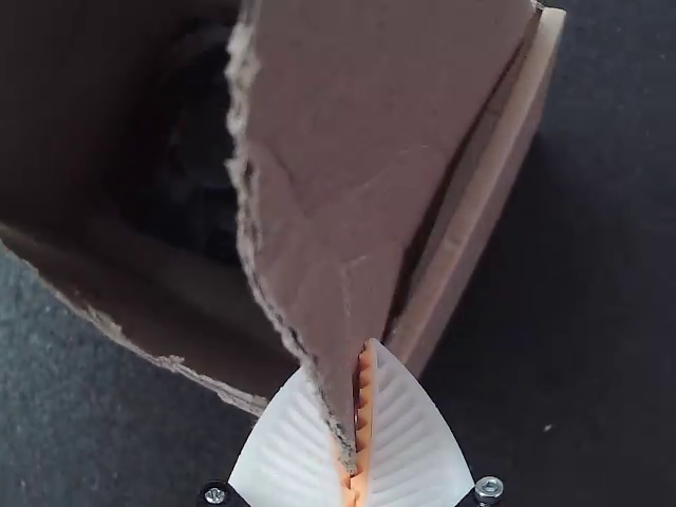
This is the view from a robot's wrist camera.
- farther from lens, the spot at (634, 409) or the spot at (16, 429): the spot at (16, 429)
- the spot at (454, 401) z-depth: 20.5 cm
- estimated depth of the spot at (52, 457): 23.8 cm
